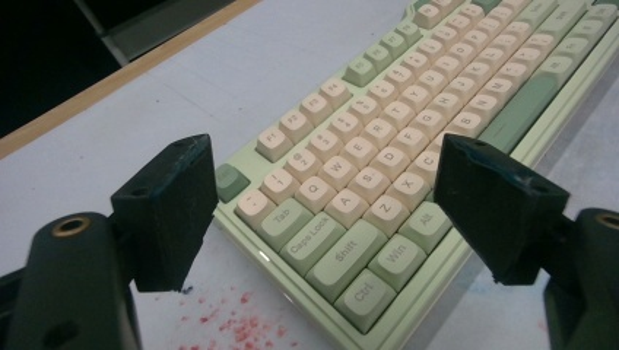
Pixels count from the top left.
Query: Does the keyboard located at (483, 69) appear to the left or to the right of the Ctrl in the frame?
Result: Right.
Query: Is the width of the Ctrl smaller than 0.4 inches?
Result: No.
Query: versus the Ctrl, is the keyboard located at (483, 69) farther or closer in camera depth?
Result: Farther.
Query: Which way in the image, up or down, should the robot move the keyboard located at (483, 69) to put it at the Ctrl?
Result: Down.
